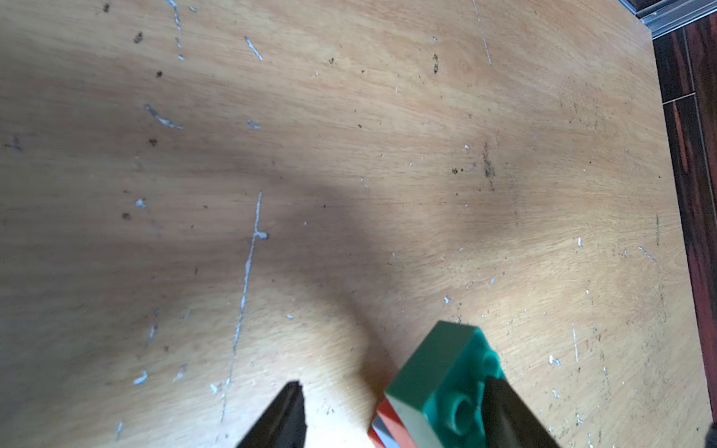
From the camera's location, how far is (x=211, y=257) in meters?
0.133

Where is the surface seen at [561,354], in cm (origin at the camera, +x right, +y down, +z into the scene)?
(17.2, 10.3, 26.0)

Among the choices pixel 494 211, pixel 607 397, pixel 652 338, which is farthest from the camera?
pixel 652 338

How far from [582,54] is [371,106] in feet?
1.087

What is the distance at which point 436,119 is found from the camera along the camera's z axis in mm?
206

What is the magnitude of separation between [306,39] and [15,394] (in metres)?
0.163

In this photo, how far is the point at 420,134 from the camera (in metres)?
0.197

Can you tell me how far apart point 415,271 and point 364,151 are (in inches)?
2.77

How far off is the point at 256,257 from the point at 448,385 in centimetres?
9.0

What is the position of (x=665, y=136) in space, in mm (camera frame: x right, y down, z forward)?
(516, -138, 490)

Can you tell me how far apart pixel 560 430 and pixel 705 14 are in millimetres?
666

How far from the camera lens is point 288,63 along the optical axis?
157 millimetres

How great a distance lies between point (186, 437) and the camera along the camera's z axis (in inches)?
4.92

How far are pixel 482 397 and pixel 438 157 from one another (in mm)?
143

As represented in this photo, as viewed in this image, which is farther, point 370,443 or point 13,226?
point 370,443

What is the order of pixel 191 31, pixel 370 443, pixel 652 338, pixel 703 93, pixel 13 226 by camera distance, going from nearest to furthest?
pixel 13 226 → pixel 191 31 → pixel 370 443 → pixel 652 338 → pixel 703 93

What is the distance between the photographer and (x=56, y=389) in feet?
0.359

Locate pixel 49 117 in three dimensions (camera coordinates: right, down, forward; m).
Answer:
(-0.100, -0.033, 0.113)

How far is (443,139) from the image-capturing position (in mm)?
208

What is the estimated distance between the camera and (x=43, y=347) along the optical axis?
10.9cm

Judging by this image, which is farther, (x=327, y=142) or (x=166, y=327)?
(x=327, y=142)

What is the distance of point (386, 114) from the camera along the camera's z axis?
18.5 cm

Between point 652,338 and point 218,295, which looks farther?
point 652,338
